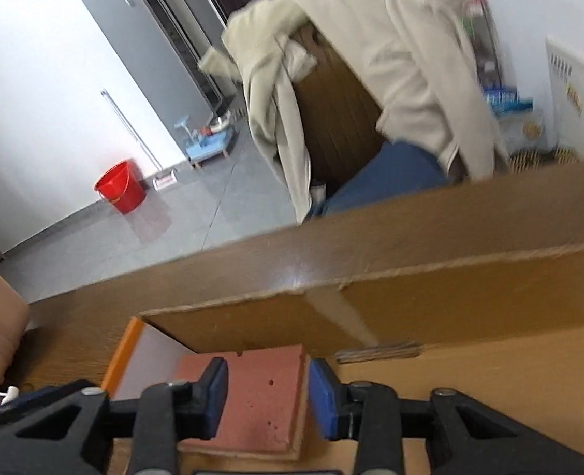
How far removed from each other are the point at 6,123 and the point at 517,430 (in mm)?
3376

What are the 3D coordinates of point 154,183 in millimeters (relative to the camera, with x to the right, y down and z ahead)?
(-997, -412, 2682)

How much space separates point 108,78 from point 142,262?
1.258m

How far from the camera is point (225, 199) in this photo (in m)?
2.103

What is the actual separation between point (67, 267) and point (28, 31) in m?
1.730

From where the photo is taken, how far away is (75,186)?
2.771 metres

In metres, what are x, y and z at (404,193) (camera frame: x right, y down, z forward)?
(0.192, -0.076, 0.639)

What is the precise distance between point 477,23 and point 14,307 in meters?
1.761

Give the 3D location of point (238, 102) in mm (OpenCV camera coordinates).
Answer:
(-467, -1234, 3348)

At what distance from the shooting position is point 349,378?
23.2 cm

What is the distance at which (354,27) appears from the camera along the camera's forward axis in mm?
669

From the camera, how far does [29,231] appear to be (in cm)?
315.5

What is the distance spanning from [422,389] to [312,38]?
2.331 feet

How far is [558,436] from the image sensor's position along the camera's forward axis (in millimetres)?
148

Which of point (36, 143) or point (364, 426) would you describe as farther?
point (36, 143)

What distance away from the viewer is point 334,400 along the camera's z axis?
0.095 metres

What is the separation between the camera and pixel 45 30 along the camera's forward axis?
1880 millimetres

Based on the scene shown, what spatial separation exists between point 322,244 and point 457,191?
0.436 feet

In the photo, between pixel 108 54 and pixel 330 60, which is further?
pixel 108 54

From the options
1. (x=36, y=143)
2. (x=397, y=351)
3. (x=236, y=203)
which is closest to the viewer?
(x=397, y=351)

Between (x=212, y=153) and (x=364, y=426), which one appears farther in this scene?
(x=212, y=153)

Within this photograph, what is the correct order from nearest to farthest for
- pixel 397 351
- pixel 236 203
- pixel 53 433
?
pixel 53 433 → pixel 397 351 → pixel 236 203

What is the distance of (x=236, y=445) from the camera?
19.5 cm
